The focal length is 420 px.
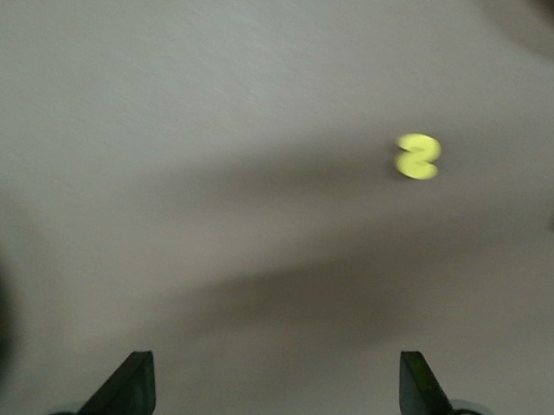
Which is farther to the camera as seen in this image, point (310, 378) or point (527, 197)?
point (310, 378)

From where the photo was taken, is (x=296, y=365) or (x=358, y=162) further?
(x=296, y=365)

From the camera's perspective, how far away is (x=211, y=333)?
0.845ft

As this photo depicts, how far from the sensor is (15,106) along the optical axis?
228mm

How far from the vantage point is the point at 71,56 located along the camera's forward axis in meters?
0.222

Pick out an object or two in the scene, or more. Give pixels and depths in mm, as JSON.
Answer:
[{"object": "yellow letter", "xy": [420, 155], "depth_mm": 226}]

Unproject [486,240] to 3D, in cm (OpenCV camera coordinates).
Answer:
(12.7, 2.0, 24.4)

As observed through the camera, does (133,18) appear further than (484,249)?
No

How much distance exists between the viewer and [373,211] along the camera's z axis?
0.240 meters

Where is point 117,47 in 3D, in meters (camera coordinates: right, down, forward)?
(-0.083, -0.084, 0.221)

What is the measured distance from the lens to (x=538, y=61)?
221mm

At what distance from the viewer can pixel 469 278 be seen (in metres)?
0.250

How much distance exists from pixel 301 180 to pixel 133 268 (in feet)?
0.361

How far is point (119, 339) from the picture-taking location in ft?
0.847

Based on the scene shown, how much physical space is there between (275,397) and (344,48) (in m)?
0.215

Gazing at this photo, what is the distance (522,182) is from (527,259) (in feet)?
0.162

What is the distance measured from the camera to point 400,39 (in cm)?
21.9

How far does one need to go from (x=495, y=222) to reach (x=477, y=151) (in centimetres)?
4.5
